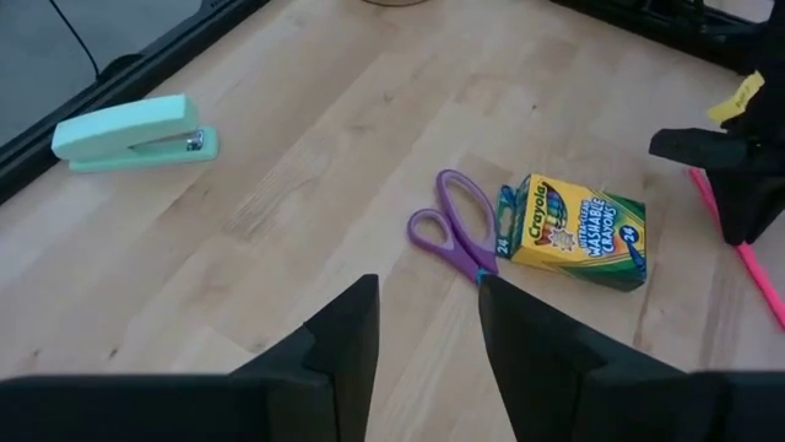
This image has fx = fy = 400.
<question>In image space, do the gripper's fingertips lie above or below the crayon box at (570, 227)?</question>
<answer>The gripper's fingertips appear below the crayon box at (570, 227) in the picture.</answer>
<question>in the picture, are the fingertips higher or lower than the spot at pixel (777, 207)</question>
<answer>In the picture, the fingertips appear lower than the spot at pixel (777, 207).</answer>
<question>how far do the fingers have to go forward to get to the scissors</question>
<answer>Depth-wise, along the approach, the scissors lie in front of the fingers by 198 millimetres.</answer>
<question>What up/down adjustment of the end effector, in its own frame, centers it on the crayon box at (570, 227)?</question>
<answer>The up/down offset of the crayon box at (570, 227) from the tool axis, in the gripper frame, is 54 millimetres down.</answer>
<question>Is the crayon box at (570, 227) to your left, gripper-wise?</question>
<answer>no</answer>
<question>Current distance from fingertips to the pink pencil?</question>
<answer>The distance separating the pink pencil from the fingertips is 374 millimetres.</answer>
